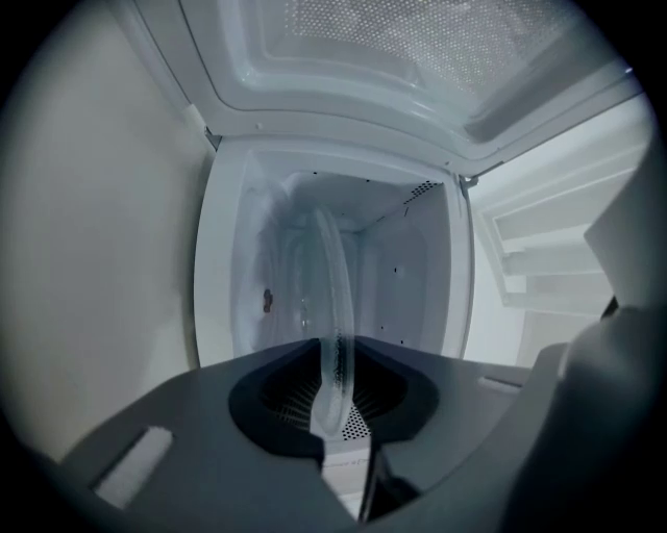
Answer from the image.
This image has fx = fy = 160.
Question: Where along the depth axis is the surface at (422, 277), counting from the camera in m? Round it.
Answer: 0.16

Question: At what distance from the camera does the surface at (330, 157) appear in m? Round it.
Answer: 0.11

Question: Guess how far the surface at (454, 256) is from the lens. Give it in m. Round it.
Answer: 0.12

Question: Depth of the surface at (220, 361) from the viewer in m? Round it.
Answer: 0.09

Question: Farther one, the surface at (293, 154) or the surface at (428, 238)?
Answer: surface at (428, 238)

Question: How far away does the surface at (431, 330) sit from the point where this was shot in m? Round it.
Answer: 0.13

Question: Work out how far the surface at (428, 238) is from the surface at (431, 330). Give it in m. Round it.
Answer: 0.09

